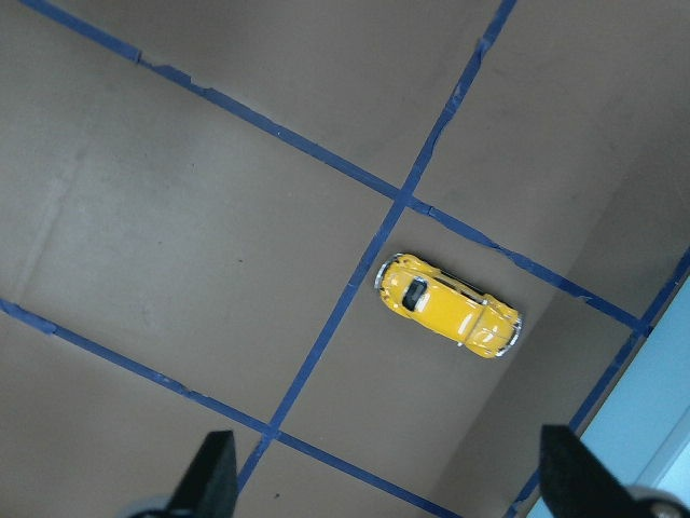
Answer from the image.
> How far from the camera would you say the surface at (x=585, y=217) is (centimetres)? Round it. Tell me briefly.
41 cm.
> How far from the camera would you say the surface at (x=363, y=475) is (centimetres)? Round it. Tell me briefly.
46 cm.
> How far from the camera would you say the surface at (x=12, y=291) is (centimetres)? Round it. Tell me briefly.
42 cm.
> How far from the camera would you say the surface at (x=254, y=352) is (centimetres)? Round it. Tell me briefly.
44 cm.
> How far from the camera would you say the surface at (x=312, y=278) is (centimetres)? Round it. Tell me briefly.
42 cm.
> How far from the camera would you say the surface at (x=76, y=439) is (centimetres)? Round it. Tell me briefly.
45 cm.
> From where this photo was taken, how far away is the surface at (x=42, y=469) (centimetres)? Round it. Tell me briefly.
Depth: 46 cm.
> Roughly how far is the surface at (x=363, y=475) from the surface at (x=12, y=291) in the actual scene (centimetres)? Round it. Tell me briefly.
Approximately 35 cm.
